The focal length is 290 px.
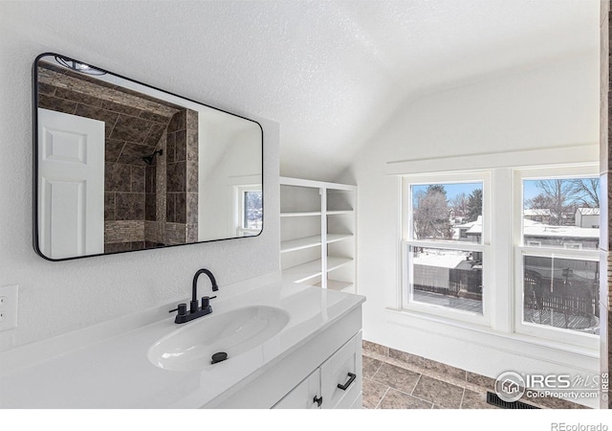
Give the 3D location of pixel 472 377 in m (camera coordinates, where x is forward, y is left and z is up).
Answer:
(2.26, -1.30, -1.27)

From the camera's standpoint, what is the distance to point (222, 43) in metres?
1.22

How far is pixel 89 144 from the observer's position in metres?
0.95

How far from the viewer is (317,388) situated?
1.07 metres

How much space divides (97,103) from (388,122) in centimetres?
220

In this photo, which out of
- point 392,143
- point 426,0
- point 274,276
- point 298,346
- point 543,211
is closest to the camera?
point 298,346

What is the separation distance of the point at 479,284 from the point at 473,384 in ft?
2.51

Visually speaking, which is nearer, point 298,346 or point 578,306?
point 298,346

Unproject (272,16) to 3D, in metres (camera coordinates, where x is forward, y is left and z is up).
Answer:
(1.22, 0.14, 0.83)

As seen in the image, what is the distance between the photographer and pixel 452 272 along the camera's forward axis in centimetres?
247

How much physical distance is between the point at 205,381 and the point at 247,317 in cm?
55

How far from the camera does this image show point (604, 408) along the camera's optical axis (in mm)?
922

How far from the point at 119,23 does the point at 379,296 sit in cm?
259

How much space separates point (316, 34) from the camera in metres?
1.38

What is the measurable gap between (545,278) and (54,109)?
9.46 feet

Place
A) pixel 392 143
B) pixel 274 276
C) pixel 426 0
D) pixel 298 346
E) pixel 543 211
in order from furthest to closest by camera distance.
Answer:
pixel 392 143 > pixel 543 211 > pixel 274 276 > pixel 426 0 > pixel 298 346

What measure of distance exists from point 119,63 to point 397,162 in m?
2.12

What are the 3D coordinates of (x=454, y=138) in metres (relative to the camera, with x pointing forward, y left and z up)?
(2.30, -1.18, 0.61)

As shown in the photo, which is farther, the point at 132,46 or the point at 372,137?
the point at 372,137

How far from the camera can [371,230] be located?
2734 mm

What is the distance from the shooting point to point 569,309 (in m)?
2.03

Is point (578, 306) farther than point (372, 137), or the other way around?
point (372, 137)

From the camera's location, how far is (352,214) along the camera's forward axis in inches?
110
